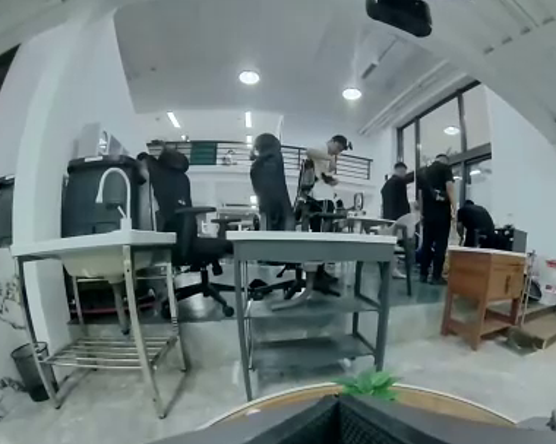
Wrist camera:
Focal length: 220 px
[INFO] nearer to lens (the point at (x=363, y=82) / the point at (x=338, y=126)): the point at (x=363, y=82)
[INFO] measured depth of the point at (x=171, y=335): 1.1 metres
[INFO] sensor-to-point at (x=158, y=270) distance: 1.1 metres
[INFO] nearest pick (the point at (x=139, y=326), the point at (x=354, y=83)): the point at (x=139, y=326)
